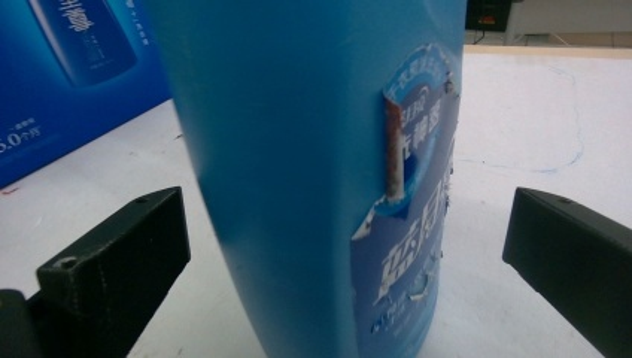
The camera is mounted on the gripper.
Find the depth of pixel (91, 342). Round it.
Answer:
6cm
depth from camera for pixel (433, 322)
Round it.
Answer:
13cm
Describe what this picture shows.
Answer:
A blue bottle with a torn, peeling label stands on a white surface between two black gripper fingers, with a blue printed box behind it.
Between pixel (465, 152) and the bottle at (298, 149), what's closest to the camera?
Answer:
the bottle at (298, 149)
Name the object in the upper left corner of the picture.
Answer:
It is a blue box with white printing.
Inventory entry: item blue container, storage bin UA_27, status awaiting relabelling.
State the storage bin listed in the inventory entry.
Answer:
Bin UA_27
